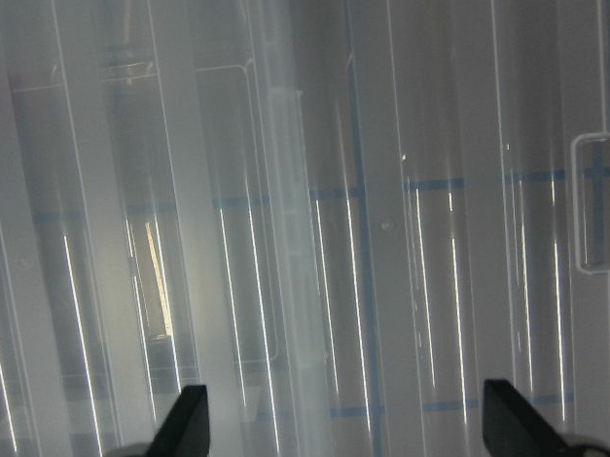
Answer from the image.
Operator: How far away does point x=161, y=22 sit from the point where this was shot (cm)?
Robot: ~43.8 centimetres
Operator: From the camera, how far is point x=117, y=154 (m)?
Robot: ~0.453 metres
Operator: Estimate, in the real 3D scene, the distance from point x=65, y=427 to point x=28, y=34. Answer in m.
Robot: ~0.403 metres
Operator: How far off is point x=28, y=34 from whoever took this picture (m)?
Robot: ~0.434 metres
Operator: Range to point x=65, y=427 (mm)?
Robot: ~483 millimetres
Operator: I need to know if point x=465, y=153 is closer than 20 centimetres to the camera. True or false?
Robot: false
